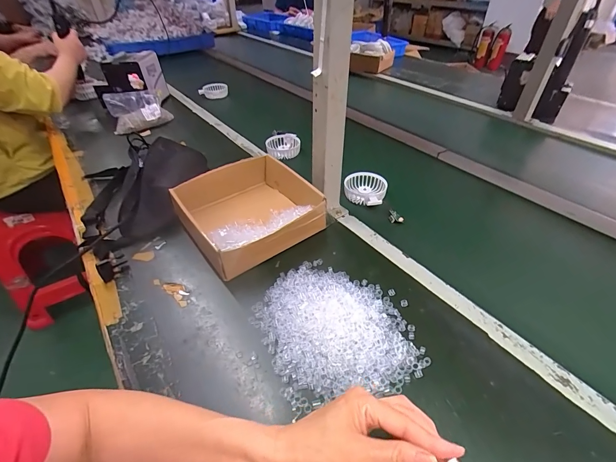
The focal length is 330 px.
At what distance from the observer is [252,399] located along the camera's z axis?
0.37 metres

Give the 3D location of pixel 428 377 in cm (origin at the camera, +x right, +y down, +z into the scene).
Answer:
(14.2, 17.2, 38.2)

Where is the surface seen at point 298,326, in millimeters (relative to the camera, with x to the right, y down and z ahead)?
(-12, 121, 413)

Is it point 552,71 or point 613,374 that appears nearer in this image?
point 613,374

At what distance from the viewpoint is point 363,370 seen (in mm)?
374

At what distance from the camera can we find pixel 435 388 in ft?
1.22

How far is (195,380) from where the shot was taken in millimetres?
392

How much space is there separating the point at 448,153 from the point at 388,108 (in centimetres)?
62.7

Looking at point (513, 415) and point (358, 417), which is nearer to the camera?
point (358, 417)

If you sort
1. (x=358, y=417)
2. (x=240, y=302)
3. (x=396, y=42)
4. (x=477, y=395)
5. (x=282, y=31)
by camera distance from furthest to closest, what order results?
(x=282, y=31) > (x=396, y=42) > (x=240, y=302) > (x=477, y=395) > (x=358, y=417)

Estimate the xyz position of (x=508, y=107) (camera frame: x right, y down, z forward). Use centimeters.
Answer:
(65.7, -40.5, 106.7)

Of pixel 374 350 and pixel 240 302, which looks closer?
pixel 374 350

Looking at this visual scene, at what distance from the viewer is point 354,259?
1.714ft

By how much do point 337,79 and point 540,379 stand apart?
47.2 centimetres

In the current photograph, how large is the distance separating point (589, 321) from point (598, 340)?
0.04 m

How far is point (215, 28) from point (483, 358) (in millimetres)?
2246

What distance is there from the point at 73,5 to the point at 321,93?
2468 millimetres

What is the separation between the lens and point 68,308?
1.26m

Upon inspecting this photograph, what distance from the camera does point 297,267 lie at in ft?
1.65

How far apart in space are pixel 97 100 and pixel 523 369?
1365 millimetres

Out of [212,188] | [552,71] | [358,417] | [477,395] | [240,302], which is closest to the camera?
[358,417]

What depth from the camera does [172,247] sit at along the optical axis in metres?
0.56

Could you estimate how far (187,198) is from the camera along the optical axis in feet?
1.95
